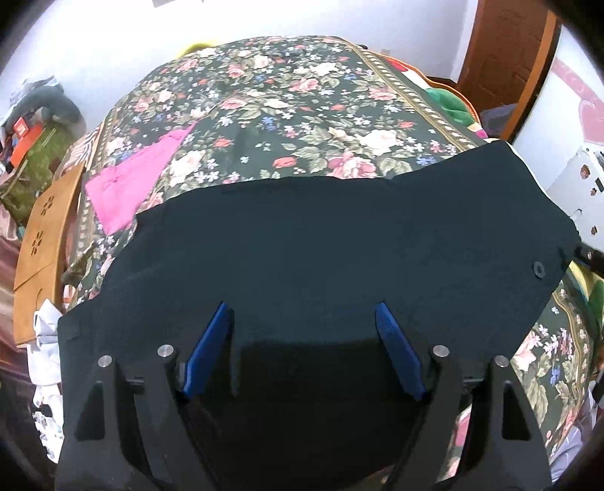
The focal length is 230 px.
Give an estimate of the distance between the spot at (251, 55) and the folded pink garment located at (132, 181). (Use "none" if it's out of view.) Going straight from the spot at (251, 55) to the folded pink garment located at (132, 181) covers 0.428m.
